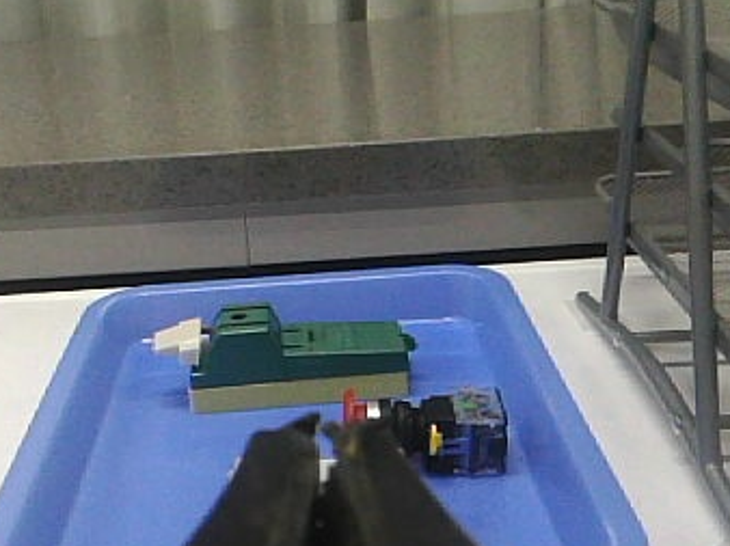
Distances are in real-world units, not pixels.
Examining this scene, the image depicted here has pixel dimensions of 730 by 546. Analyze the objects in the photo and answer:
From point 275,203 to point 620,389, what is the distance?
283 millimetres

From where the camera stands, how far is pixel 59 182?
28.77 inches

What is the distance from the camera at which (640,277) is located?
699mm

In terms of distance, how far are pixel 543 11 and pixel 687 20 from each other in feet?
2.58

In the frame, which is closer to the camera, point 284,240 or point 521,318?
point 521,318

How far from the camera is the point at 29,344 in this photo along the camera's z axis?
674mm

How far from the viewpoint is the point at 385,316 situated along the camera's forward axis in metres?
0.67

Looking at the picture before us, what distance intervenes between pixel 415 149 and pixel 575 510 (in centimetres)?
34.4

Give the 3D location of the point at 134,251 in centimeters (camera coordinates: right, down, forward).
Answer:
(-16.7, -1.6, 76.0)

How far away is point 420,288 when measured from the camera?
0.67 metres

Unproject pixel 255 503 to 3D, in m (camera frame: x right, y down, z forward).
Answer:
(-0.010, 0.022, 0.100)

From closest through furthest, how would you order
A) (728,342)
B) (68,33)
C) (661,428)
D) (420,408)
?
(728,342)
(420,408)
(661,428)
(68,33)

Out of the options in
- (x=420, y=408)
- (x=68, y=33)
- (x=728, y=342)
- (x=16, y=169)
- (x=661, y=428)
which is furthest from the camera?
(x=68, y=33)

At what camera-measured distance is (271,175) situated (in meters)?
0.74

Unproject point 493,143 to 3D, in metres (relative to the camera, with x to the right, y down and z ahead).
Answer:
(0.088, -0.089, 0.733)

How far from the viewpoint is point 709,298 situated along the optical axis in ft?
1.55

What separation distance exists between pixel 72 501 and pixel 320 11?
0.85 m

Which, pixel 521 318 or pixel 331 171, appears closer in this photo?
pixel 521 318

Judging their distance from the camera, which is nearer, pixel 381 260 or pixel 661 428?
pixel 661 428

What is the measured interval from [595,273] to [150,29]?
720 mm

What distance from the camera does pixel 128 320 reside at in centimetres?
65.5

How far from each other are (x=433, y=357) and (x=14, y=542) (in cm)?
27.6

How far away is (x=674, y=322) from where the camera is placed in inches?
25.19
